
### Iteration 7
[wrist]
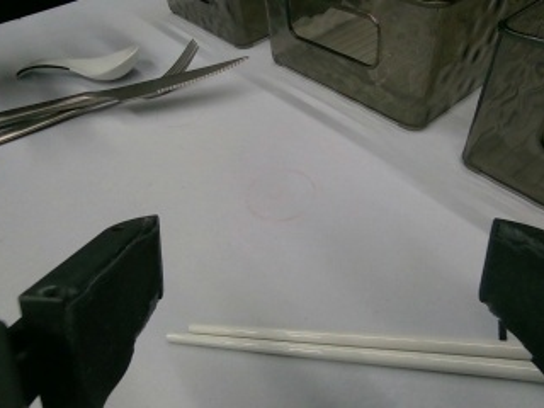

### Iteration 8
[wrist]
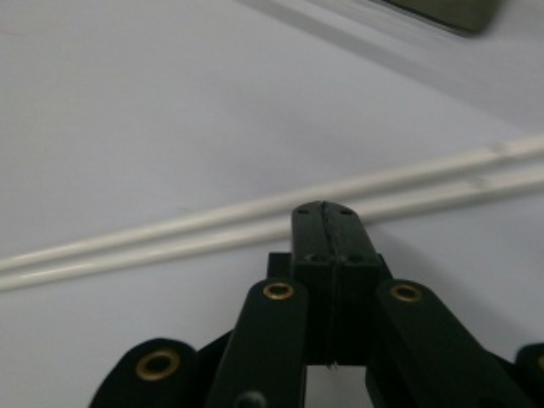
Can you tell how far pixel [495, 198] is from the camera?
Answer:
Approx. 12.6 centimetres.
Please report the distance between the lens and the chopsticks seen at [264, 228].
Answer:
Approx. 13.2 centimetres.
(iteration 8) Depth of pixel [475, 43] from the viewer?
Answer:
Approx. 15.3 centimetres.
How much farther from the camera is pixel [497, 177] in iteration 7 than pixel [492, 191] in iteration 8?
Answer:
6.0 centimetres.
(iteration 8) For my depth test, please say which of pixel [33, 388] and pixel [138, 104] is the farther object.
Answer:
Pixel [138, 104].
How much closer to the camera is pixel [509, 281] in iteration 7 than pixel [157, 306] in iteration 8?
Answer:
4.6 centimetres.
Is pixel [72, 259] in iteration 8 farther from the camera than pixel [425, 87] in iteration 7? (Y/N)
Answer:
N.
